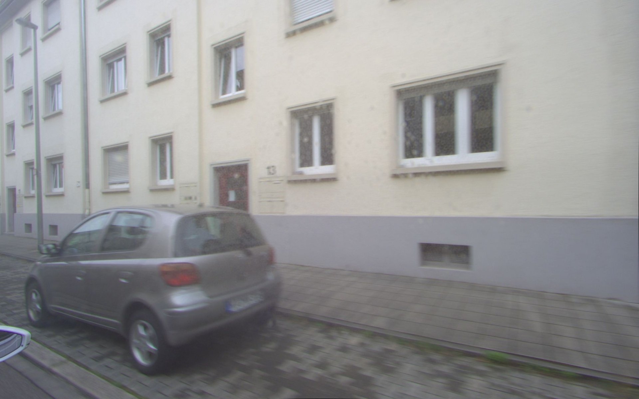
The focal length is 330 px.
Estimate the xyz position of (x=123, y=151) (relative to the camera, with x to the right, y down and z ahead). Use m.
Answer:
(-6.68, -1.76, 11.14)

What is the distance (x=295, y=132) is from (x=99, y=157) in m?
8.65

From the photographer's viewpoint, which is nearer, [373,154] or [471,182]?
[471,182]

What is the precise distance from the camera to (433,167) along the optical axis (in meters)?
5.69

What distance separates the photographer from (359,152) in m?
6.28

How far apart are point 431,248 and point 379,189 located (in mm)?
1367

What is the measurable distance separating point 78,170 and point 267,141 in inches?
356

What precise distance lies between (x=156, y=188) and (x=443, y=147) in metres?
9.09

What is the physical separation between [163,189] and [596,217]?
9864 mm

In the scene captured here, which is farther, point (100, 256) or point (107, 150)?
point (107, 150)

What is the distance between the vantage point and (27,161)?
48.7 feet

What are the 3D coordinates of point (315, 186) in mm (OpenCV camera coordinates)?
(-94, -377, 6828)

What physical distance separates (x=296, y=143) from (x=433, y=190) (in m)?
3.18

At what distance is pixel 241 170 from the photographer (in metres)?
8.37

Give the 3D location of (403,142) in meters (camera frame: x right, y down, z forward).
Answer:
(1.55, -1.13, 6.07)

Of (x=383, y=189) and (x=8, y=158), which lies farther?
(x=8, y=158)

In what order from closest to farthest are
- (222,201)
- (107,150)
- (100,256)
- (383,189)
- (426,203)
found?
(100,256), (426,203), (383,189), (222,201), (107,150)

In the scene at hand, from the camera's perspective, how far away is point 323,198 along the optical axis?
22.0 feet

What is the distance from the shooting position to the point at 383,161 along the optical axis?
6020 millimetres

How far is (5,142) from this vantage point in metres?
16.7

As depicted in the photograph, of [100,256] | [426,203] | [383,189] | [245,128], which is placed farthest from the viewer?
[245,128]

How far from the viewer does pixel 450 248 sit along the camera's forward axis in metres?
5.57

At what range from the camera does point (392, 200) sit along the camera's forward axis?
5.94m
